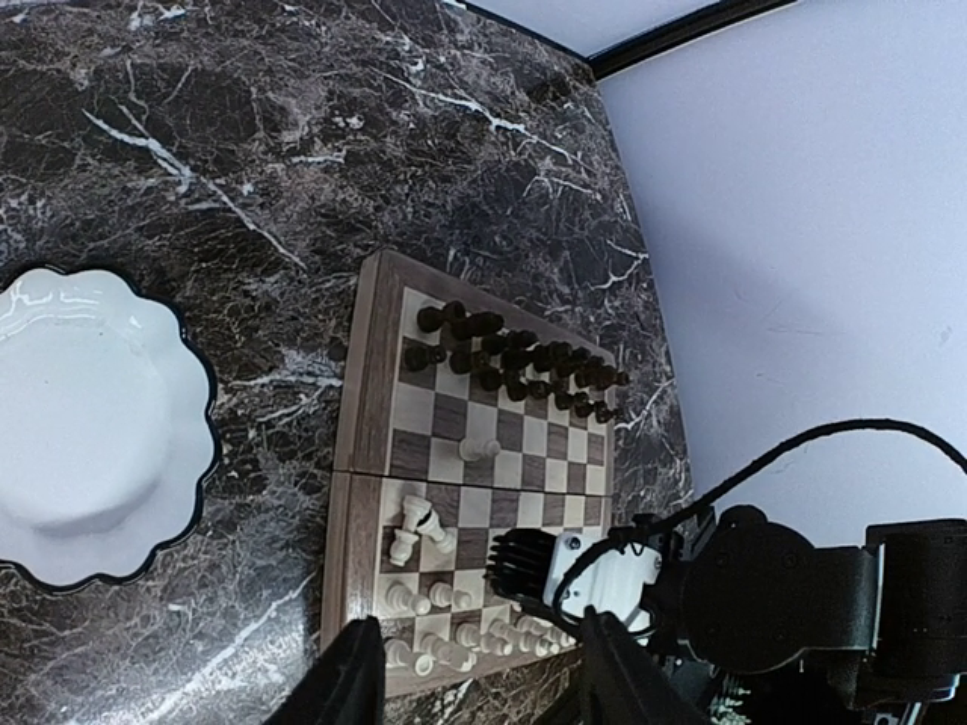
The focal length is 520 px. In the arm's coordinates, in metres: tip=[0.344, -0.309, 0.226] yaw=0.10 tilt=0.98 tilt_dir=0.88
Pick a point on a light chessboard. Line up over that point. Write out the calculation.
Light chessboard: at (404, 422)
Going straight down, the gripper lands at: (188, 529)
Error right in the image ≈ 0.125 m
Error up in the image ≈ 0.065 m
Image right, in the arm's axes = (cos(yaw), sin(yaw)) = (cos(0.10), sin(0.10)) = (0.995, 0.100)
Image up, in the arm's axes = (-sin(yaw), cos(yaw)) = (-0.100, 0.995)
Move = error right × image right + error up × image up = 0.125 × (0.995, 0.100) + 0.065 × (-0.100, 0.995) = (0.118, 0.077) m
Target = tip + move = (0.344, -0.309) + (0.118, 0.077) = (0.462, -0.232) m
Distance to move = √(0.118² + 0.077²) = 0.141 m
Lined up to begin with (within 0.02 m)? 0.141 ≥ 0.02, so no
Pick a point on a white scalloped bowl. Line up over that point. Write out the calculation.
White scalloped bowl: at (109, 446)
Going straight down, the gripper lands at: (188, 529)
Error right in the image ≈ -0.045 m
Error up in the image ≈ 0.041 m
Image right, in the arm's axes = (cos(yaw), sin(yaw)) = (cos(0.10), sin(0.10)) = (0.995, 0.100)
Image up, in the arm's axes = (-sin(yaw), cos(yaw)) = (-0.100, 0.995)
Move = error right × image right + error up × image up = -0.045 × (0.995, 0.100) + 0.041 × (-0.100, 0.995) = (-0.049, 0.036) m
Target = tip + move = (0.344, -0.309) + (-0.049, 0.036) = (0.295, -0.273) m
Distance to move = √((-0.049)² + 0.036²) = 0.061 m
Lined up to begin with (within 0.02 m)? 0.061 ≥ 0.02, so no
